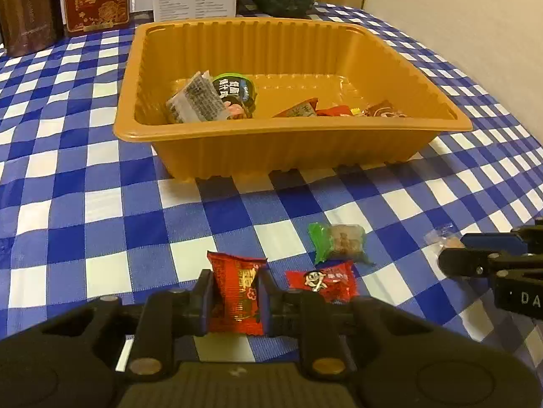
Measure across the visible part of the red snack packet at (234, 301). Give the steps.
Real size ~ 3.8 cm
Endpoints: (233, 332), (236, 256)
Apparent size = sqrt((236 - 233)**2 + (332 - 256)**2) = 76 px
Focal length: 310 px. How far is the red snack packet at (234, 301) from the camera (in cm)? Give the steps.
Depth = focal length * real size / apparent size = 310 * 3.8 / 76 = 15.5 cm
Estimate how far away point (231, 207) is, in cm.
21.4
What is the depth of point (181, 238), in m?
0.194
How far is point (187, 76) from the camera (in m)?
0.327
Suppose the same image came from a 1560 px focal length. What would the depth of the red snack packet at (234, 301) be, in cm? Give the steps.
Depth = focal length * real size / apparent size = 1560 * 3.8 / 76 = 78.0 cm
